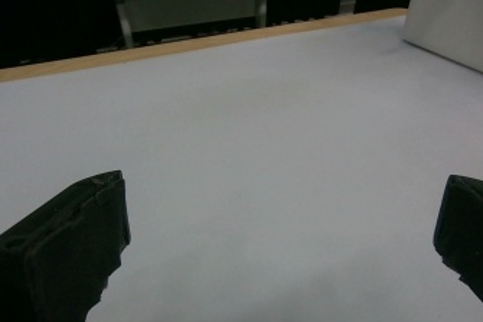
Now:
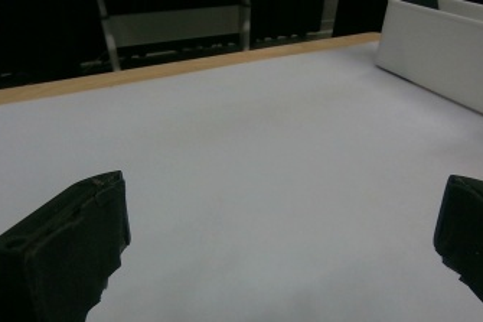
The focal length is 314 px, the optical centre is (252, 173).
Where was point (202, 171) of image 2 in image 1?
[219, 145]
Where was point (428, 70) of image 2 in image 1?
[462, 42]
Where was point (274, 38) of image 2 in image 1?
[291, 21]
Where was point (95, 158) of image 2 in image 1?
[108, 131]
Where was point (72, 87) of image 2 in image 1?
[86, 64]
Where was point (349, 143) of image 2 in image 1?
[376, 118]
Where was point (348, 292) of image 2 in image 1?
[378, 272]
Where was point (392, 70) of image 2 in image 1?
[421, 44]
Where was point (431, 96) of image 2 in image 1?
[464, 70]
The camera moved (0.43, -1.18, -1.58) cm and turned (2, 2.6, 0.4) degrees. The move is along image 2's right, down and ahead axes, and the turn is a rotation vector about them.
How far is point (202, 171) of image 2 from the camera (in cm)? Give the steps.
In image 1: (219, 145)
Lens distortion: small
With the camera's turn undone = (219, 145) rotated by (-2, -2.6, -0.4) degrees = (204, 156)
Disparity in y = 156 - 171 = -15 px
Pixels from centre = 156 - 173 = -17 px
Depth = (focal length * move down - pixels from centre * move ahead) / disparity = (314 * (-1.18) - (-17) * (-1.58)) / (-15) = (-370.52 - 26.86) / (-15) = -397.38 / (-15) = 26.5 cm
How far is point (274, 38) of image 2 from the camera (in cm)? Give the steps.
In image 1: (291, 21)
Lens distortion: small
With the camera's turn undone = (291, 21) rotated by (-2, -2.6, -0.4) degrees = (275, 35)
Disparity in y = 35 - 38 = -3 px, too small to triangulate
Depth: about 249.2 cm
